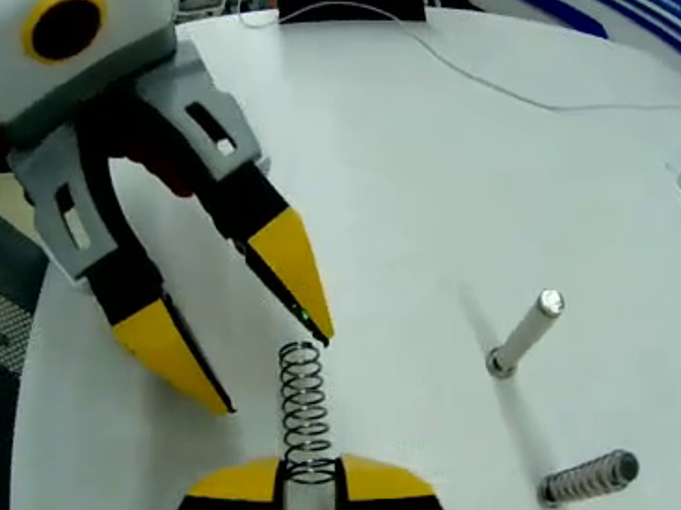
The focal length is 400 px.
<question>depth of the spot at pixel 268,41
[inches] Use a full sentence.</question>
<answer>From where the picture was taken, the spot at pixel 268,41 is about 17.9 inches away.</answer>
<question>Is it the spot at pixel 380,172 or the spot at pixel 542,86 that's farther from the camera? Use a full sentence.</question>
<answer>When the spot at pixel 380,172 and the spot at pixel 542,86 are compared by camera distance, the farther is the spot at pixel 542,86.</answer>
<question>Say the depth of the spot at pixel 8,103. [inches] Use a full sentence.</question>
<answer>The depth of the spot at pixel 8,103 is 2.9 inches.</answer>
<question>How far does the camera sit from the spot at pixel 181,479 (inches)? Use a full sentence.</question>
<answer>In this image, the depth of the spot at pixel 181,479 is roughly 5.5 inches.</answer>
<question>What is the Euclidean distance between the spot at pixel 181,479 and the spot at pixel 386,168 (inches)? Use a full sentence.</question>
<answer>Going straight from the spot at pixel 181,479 to the spot at pixel 386,168 covers 9.2 inches.</answer>
